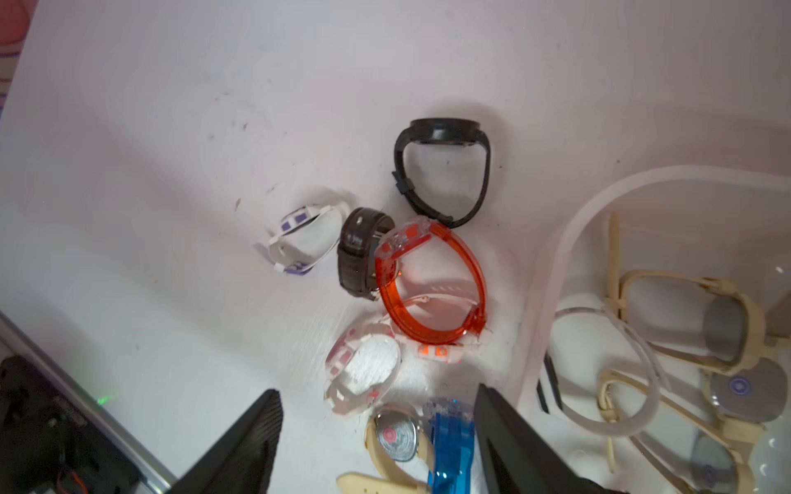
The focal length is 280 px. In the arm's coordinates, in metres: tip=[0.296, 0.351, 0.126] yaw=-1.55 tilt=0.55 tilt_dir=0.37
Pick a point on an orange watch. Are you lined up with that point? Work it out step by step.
Orange watch: pixel (408, 237)
Where the gripper would land: (411, 338)
Offset right in the picture ~ -0.001 m
Offset up in the picture ~ 0.060 m
Picture right, in the arm's axes = (cos(yaw), sin(yaw)) = (cos(-1.55), sin(-1.55)) = (0.021, -1.000)
Picture up, in the arm's axes = (-sin(yaw), cos(yaw)) = (1.000, 0.021)
Move = offset right * picture right + offset up * picture up = -0.001 * (0.021, -1.000) + 0.060 * (1.000, 0.021) = (0.060, 0.002) m
Target = tip + move = (0.296, 0.351) + (0.060, 0.002) = (0.356, 0.353) m
Length of the move = sqrt(0.060**2 + 0.002**2) = 0.060 m
Lined up (within 0.02 m)? 0.060 >= 0.02, so no
